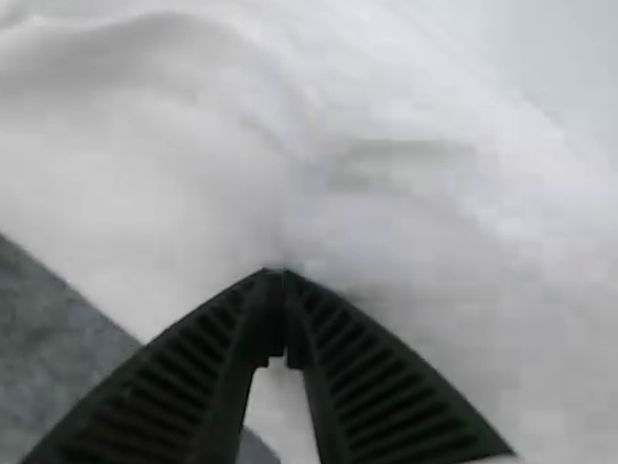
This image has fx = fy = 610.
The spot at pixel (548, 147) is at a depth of 11.5 centimeters.
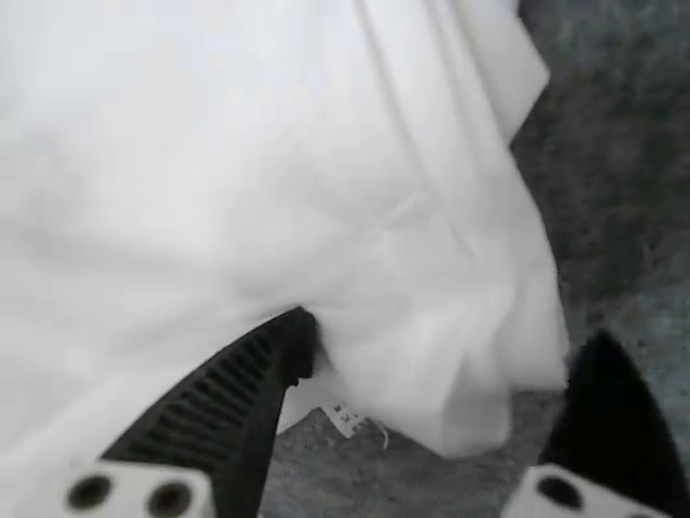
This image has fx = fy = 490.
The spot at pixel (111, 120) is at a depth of 12.0 centimeters.
